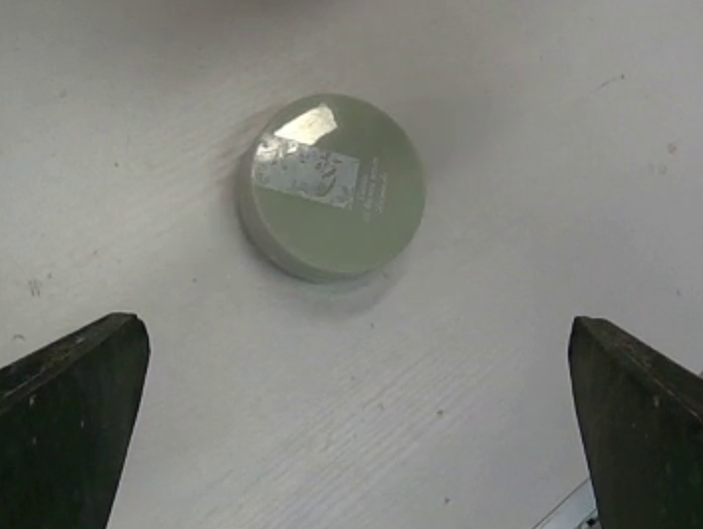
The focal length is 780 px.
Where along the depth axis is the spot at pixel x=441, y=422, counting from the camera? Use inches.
The spot at pixel x=441, y=422 appears at a camera distance of 13.7 in.
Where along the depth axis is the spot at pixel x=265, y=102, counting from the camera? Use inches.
The spot at pixel x=265, y=102 appears at a camera distance of 13.6 in.
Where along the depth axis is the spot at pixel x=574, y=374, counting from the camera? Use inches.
The spot at pixel x=574, y=374 appears at a camera distance of 5.8 in.
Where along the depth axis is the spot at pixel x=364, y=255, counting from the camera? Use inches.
The spot at pixel x=364, y=255 appears at a camera distance of 12.5 in.
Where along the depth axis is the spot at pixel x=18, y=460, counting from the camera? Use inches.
The spot at pixel x=18, y=460 appears at a camera distance of 4.1 in.
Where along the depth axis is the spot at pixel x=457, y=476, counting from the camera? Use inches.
The spot at pixel x=457, y=476 appears at a camera distance of 13.6 in.
